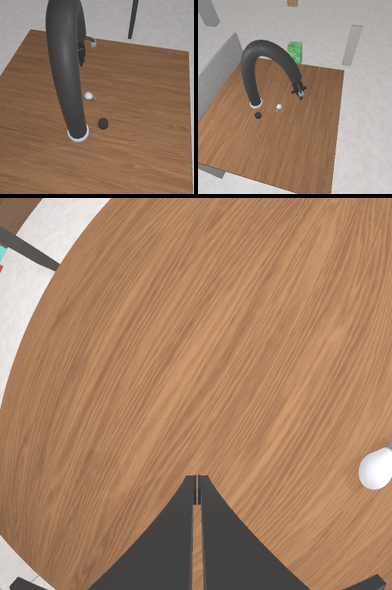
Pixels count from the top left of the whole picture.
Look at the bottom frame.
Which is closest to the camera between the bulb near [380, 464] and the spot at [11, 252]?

bulb near [380, 464]

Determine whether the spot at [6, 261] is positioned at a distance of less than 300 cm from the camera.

Yes

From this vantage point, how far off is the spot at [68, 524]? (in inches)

8.4

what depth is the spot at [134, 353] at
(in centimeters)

19.2

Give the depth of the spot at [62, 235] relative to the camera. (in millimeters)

1008

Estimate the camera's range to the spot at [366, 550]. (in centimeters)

15.9

